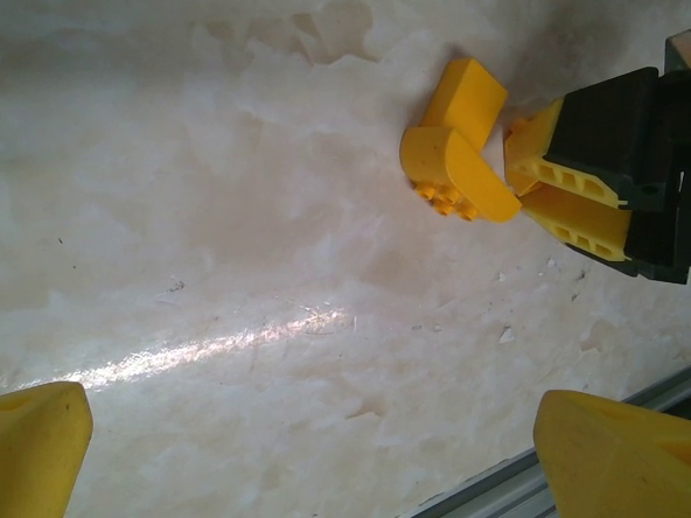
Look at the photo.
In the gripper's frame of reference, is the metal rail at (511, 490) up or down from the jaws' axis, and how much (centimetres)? 24.6 cm down
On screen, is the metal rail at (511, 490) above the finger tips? no
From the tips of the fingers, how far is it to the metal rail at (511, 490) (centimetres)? 32.8 cm
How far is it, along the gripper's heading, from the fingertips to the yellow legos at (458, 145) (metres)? 0.132 m
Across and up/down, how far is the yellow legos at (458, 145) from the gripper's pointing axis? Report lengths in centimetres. 6.4 cm to the right, 2.1 cm up
